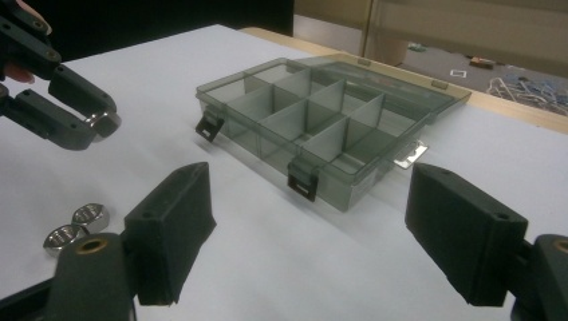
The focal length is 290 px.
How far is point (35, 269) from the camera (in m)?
0.192
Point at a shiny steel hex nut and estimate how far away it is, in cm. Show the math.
Pixel: (91, 217)
Edges: (77, 209), (107, 225)
Apparent size = √((107 - 77)² + (225 - 209)²) = 34 px
Real size ≈ 2.4 cm
Depth = focal length × real size / apparent size = 290 × 2.4 / 34 = 20.5 cm
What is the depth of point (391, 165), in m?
0.244
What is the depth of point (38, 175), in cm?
26.0
